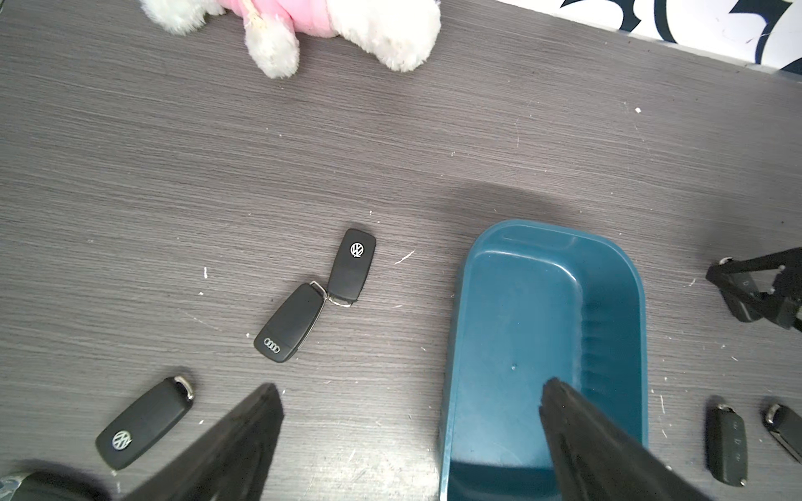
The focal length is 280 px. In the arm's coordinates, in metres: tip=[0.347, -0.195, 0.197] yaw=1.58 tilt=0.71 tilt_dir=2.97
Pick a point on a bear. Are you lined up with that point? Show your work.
Bear: at (346, 26)
Spot straight below the gripper: (377, 342)
Offset right in the picture ≈ -0.038 m
Offset up in the picture ≈ 0.276 m
Picture right, in the arm's axes = (cos(yaw), sin(yaw)) = (cos(1.58), sin(1.58)) = (-0.009, 1.000)
Picture up, in the arm's axes = (-sin(yaw), cos(yaw)) = (-1.000, -0.009)
Move = offset right × picture right + offset up × picture up = -0.038 × (-0.009, 1.000) + 0.276 × (-1.000, -0.009) = (-0.276, -0.040) m
Target = tip + move = (0.347, -0.195) + (-0.276, -0.040) = (0.071, -0.235) m
Length of the move = √((-0.276)² + (-0.040)²) = 0.279 m
Lined up (within 0.02 m)? 0.279 ≥ 0.02, so no
